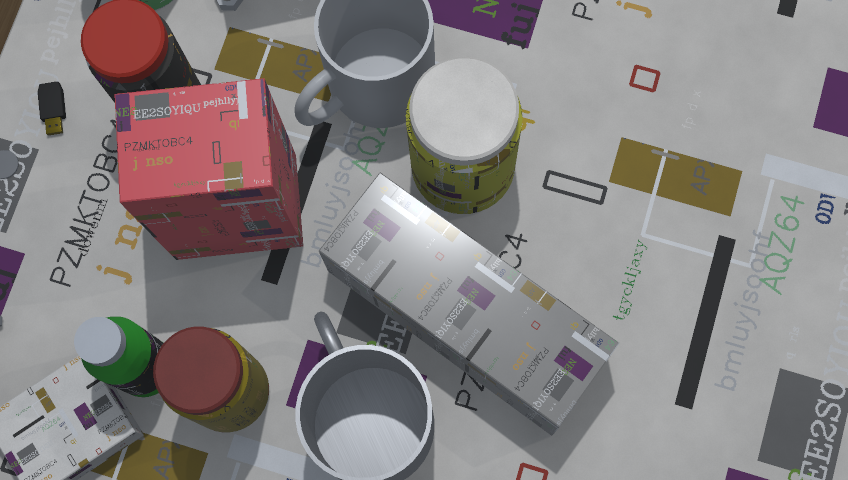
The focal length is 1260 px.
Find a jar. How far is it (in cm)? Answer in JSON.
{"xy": [463, 134], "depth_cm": 81.7}
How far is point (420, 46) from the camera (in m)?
0.97
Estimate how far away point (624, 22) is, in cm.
97.4
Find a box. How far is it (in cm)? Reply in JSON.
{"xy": [467, 303], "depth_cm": 85.5}
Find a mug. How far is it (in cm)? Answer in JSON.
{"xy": [369, 52], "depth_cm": 96.9}
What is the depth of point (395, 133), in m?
0.96
